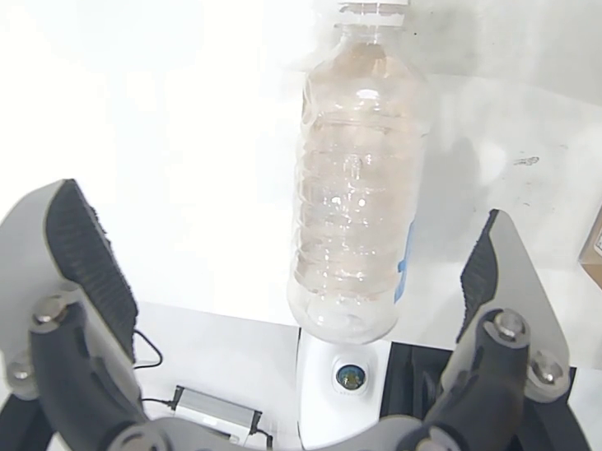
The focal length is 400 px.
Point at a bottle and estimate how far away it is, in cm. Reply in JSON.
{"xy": [365, 107], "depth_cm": 17.1}
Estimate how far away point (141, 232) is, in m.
0.275
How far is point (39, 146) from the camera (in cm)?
25.7
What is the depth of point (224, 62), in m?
0.218
